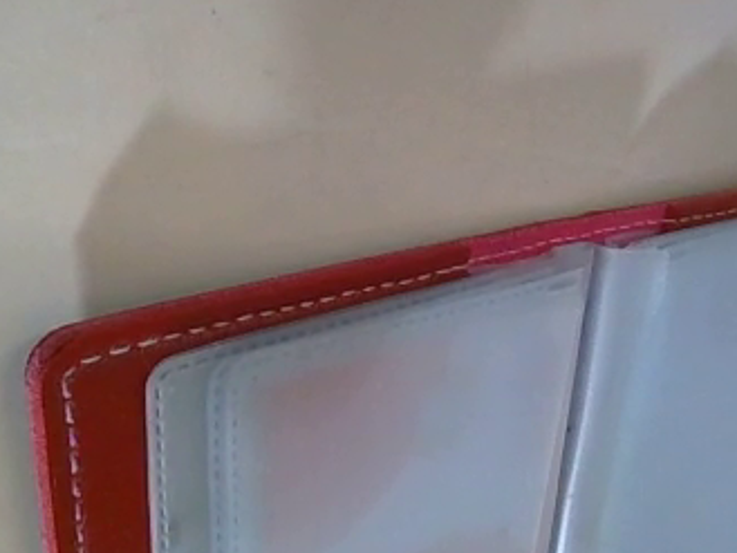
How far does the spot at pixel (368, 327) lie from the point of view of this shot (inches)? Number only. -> 4.1
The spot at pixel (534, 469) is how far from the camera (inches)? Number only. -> 5.2
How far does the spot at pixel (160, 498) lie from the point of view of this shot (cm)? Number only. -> 9.4
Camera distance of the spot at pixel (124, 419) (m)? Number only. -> 0.089
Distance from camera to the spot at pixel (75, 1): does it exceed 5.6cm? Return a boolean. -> True
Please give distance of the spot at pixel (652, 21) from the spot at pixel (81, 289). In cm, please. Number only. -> 8.9
